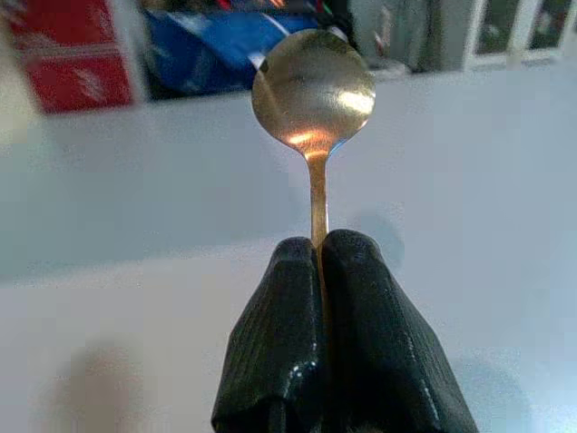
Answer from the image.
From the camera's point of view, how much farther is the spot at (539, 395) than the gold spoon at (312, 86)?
Around 3.0 cm deeper.
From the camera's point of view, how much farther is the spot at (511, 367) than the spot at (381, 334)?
Around 11.0 cm deeper.
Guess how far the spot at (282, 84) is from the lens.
It's roughly 13.3 cm from the lens.
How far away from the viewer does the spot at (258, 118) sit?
I'd say 13.8 cm.
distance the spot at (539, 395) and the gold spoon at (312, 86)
~16.3 cm
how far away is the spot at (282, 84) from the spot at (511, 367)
Approximately 16.4 cm.
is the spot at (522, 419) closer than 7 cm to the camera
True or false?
False
